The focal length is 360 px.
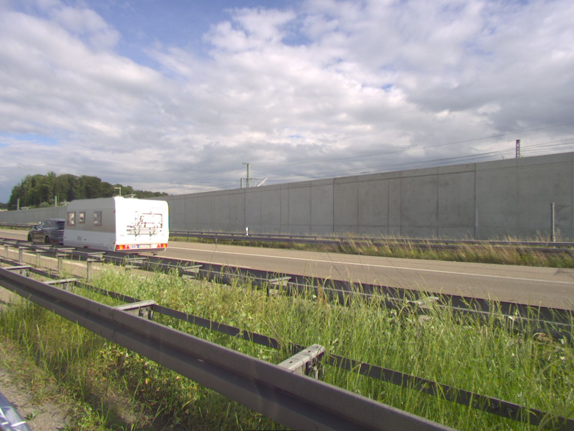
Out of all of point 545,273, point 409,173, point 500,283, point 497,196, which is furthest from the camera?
point 409,173

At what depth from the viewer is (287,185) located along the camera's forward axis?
31345 millimetres

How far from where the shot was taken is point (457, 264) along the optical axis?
14.9 metres

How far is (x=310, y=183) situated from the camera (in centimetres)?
2968

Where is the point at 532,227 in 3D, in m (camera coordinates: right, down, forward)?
(13.52, 0.63, 20.33)

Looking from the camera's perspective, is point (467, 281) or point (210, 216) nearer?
point (467, 281)

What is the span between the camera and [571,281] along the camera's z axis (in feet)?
33.5

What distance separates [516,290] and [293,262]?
318 inches

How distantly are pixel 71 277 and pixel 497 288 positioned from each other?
10.9 meters

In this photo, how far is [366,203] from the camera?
26622mm

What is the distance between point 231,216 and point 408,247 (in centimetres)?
2099

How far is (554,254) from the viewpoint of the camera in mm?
14872

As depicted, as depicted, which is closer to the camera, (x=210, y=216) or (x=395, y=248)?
(x=210, y=216)

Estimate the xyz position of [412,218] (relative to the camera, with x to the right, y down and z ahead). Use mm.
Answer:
(8417, 219, 24506)

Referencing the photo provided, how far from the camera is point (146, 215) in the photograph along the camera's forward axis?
36.7ft

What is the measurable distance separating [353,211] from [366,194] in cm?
159

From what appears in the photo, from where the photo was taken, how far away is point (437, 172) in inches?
926

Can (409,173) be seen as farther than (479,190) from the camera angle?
Yes

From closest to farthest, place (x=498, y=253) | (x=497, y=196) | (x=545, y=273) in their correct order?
(x=545, y=273)
(x=498, y=253)
(x=497, y=196)

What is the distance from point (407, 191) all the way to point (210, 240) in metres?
16.6

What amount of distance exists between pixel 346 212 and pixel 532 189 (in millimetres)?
11687

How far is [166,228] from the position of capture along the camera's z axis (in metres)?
11.0

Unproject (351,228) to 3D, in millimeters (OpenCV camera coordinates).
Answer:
(4815, 937, 27374)
